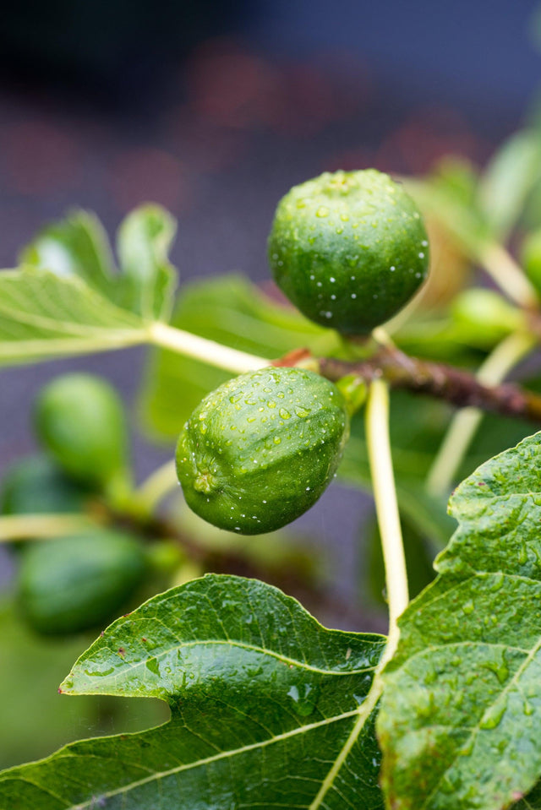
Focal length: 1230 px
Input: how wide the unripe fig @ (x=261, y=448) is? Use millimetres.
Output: 35 millimeters
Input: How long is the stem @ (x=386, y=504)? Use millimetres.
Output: 53 millimeters
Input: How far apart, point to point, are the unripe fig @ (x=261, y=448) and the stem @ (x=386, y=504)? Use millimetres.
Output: 31 millimeters
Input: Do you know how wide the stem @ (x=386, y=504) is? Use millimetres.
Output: 4 millimeters
